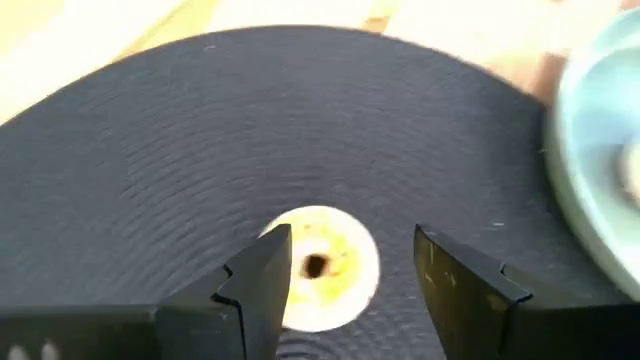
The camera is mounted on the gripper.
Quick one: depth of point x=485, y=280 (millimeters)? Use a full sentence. From where the picture was taken, point x=485, y=280 is about 66 millimeters away.
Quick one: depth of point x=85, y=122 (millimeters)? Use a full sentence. From where the picture was taken, point x=85, y=122 is about 154 millimeters away.
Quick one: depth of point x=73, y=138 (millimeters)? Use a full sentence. From where the picture was taken, point x=73, y=138 is about 151 millimeters away.
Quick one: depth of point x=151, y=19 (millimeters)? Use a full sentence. From where the picture was taken, point x=151, y=19 is about 181 millimeters away.
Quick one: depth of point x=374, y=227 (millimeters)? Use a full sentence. From where the picture was taken, point x=374, y=227 is about 141 millimeters away.
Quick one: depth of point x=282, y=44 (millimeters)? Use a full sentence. From where the picture was taken, point x=282, y=44 is about 175 millimeters away.
